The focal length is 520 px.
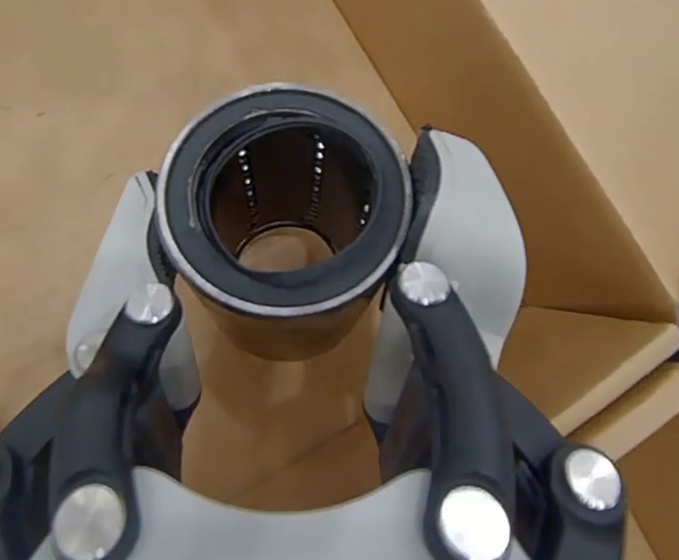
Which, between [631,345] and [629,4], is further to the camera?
[629,4]

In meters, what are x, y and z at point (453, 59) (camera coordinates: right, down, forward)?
(0.035, -0.068, 0.153)

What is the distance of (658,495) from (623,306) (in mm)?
79

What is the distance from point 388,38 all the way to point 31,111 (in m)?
0.133

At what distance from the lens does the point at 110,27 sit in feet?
0.575

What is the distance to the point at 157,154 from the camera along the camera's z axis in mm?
178

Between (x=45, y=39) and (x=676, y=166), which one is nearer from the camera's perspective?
(x=676, y=166)

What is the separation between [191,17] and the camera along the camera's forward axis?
0.591 ft

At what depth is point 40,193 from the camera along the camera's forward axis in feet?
0.563

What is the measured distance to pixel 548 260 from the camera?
172 mm

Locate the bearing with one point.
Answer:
(280, 280)

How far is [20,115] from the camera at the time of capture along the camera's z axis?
0.170 metres

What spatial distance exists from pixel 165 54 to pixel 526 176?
0.447 ft

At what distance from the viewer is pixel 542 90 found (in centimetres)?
13.3

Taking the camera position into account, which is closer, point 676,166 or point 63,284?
point 676,166

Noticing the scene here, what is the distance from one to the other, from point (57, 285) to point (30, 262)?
12 millimetres

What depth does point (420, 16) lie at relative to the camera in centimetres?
15.4

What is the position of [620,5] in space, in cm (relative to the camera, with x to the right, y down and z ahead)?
(9.8, -9.4, 16.6)
